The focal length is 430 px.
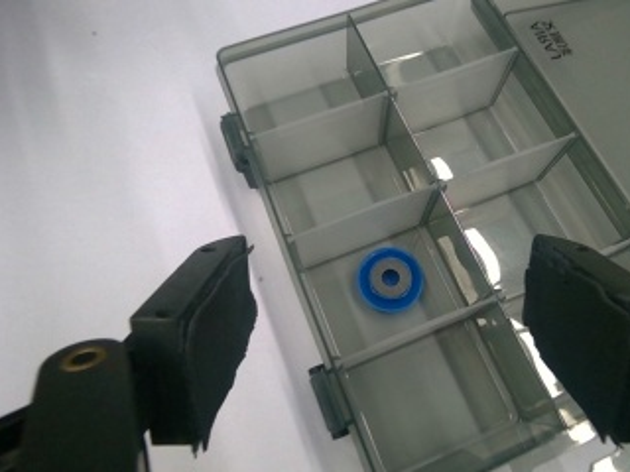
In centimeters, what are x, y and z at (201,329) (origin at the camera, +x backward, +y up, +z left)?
(-7.3, -1.6, 1.9)

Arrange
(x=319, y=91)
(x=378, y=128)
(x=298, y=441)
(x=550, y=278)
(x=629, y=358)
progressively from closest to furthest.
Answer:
1. (x=629, y=358)
2. (x=550, y=278)
3. (x=298, y=441)
4. (x=378, y=128)
5. (x=319, y=91)

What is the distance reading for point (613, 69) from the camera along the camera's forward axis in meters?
0.21

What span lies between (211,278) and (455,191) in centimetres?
12.9

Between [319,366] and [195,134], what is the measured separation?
14.1 cm

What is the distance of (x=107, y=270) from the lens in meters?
0.21

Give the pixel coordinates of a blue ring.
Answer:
(390, 276)

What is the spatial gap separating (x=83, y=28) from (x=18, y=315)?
0.556 ft

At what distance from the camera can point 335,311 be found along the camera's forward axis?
0.19m

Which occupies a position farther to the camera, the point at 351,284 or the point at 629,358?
the point at 351,284

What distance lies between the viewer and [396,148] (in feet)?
0.65

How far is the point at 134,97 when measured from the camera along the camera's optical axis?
243 mm

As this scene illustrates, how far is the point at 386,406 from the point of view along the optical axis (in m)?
0.18

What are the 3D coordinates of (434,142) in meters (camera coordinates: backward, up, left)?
(-0.219, 0.049, -0.062)

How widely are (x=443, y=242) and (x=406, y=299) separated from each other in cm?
3.0

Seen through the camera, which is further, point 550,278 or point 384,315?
point 384,315

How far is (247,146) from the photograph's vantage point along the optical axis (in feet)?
0.59

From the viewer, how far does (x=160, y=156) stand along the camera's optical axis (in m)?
0.23
